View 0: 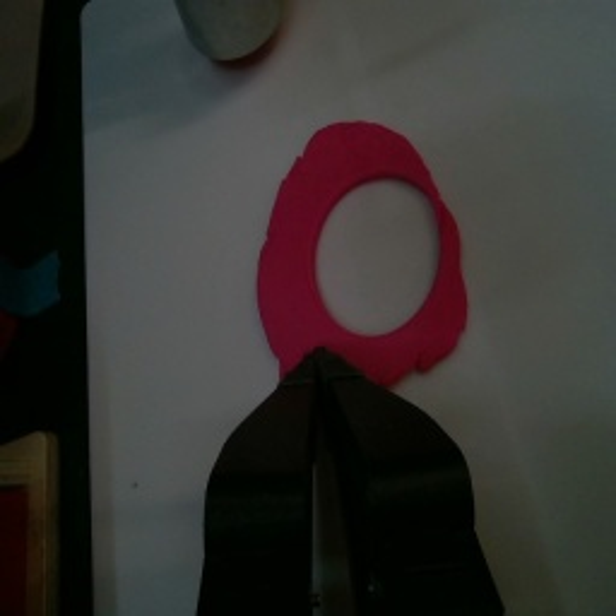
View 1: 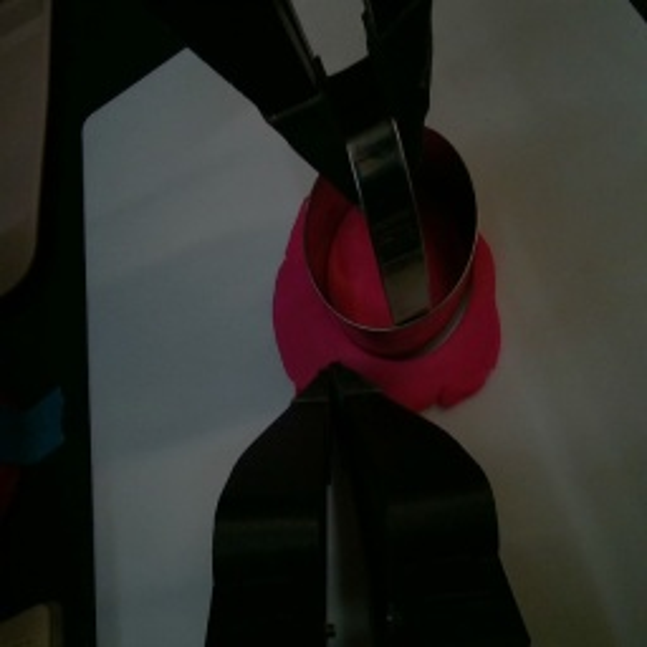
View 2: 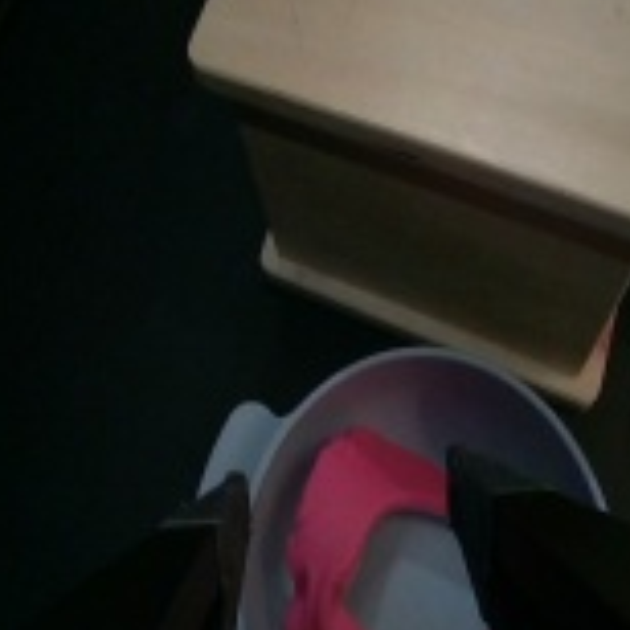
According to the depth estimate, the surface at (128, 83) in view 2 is 15.5 in from the camera.
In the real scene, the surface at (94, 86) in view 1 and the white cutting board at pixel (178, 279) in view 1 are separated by 5.6 in, point to point.
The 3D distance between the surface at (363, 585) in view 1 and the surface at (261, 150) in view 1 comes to 6.2 in.
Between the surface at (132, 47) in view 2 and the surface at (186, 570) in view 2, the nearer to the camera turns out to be the surface at (186, 570) in view 2.
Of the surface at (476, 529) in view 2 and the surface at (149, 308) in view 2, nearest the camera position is the surface at (476, 529) in view 2.
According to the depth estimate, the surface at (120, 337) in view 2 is 13.5 in from the camera.
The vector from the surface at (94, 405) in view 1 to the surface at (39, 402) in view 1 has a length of 1.5 in.
